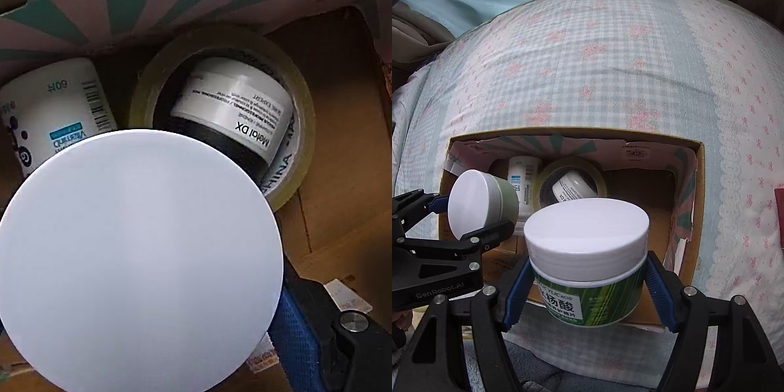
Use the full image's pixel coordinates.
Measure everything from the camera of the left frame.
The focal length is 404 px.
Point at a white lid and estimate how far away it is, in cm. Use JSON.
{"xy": [136, 269], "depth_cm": 8.4}
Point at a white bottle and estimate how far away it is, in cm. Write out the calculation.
Pixel: (58, 118)
Opposite edges: (9, 131), (105, 96)
Apparent size = √((105 - 9)² + (131 - 96)²) = 102 px
Actual size ≈ 4.4 cm
Depth = focal length × actual size / apparent size = 404 × 4.4 / 102 = 17.4 cm
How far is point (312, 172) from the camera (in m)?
0.23
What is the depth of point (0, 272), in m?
0.08
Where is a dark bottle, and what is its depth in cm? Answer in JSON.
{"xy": [231, 118], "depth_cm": 17.1}
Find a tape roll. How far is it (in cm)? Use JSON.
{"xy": [300, 104], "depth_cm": 19.0}
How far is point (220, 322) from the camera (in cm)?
8.4
